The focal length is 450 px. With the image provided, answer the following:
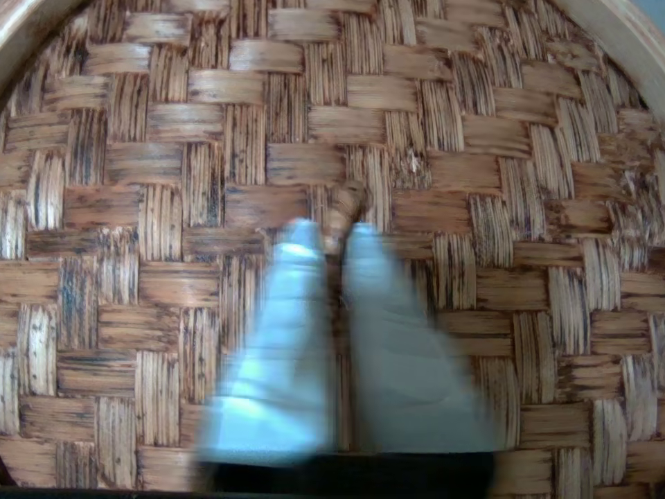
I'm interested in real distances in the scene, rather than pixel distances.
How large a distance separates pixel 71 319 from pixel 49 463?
4.2 cm

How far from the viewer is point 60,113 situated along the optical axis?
13.4cm

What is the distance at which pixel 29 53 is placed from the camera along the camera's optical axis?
0.432 ft

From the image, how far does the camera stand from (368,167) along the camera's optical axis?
13.3cm

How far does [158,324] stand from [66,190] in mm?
50

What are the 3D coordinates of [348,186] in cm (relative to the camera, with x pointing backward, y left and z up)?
(-12.9, -0.4, 1.8)

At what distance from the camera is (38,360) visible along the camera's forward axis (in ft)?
0.395

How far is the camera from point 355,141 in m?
0.141

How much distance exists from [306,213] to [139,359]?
64 millimetres

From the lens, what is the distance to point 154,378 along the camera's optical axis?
0.408 feet

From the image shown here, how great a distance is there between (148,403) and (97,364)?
0.73 inches

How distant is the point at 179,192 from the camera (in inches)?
5.48

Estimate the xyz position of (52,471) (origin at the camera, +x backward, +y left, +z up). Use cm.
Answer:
(-12.1, 8.0, -6.4)

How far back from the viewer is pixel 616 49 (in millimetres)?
155

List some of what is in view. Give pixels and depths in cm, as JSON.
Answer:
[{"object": "bamboo steamer lid", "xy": [128, 276], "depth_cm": 12.7}]
